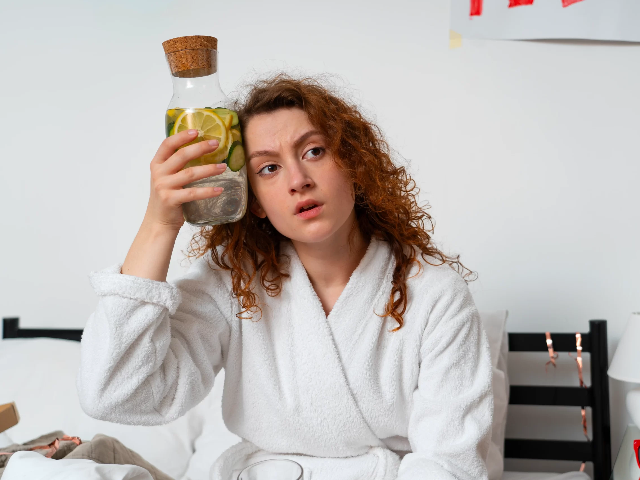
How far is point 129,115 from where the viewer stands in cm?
209

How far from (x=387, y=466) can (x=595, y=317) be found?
91 centimetres

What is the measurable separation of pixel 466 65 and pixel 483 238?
1.73 ft

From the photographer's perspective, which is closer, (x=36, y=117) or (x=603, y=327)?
(x=603, y=327)

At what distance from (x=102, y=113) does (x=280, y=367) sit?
4.39 feet

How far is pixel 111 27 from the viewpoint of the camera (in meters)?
2.08

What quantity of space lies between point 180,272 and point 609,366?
138 cm

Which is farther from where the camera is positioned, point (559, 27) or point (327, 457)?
point (559, 27)

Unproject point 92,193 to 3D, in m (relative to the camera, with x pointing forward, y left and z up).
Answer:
(2.14, 0.82, 0.17)

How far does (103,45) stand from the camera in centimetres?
209

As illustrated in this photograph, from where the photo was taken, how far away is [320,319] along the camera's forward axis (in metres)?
1.20

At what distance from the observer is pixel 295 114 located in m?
1.10

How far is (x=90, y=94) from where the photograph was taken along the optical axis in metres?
2.12

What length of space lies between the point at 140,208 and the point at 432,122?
1053 mm

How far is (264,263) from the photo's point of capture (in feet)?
4.02

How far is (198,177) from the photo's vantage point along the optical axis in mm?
885

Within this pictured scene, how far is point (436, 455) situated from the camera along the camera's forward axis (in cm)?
106

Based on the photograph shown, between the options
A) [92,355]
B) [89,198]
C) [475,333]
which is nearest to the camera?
[92,355]

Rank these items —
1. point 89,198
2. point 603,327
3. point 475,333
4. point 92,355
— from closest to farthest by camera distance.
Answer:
point 92,355, point 475,333, point 603,327, point 89,198

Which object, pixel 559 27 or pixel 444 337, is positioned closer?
pixel 444 337

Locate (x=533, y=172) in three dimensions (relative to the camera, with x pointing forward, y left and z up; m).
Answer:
(1.76, -0.64, 0.20)

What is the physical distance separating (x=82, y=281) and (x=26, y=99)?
0.70 m

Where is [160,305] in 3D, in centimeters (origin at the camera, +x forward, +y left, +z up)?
(96, 26, -11)
